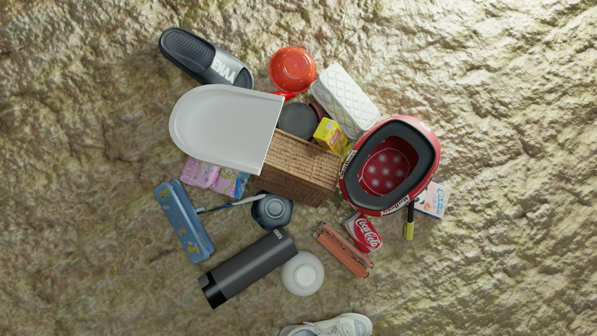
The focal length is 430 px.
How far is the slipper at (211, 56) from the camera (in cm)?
106.3
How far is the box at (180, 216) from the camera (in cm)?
102.5
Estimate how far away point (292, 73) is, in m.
1.098
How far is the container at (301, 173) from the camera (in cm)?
104.6
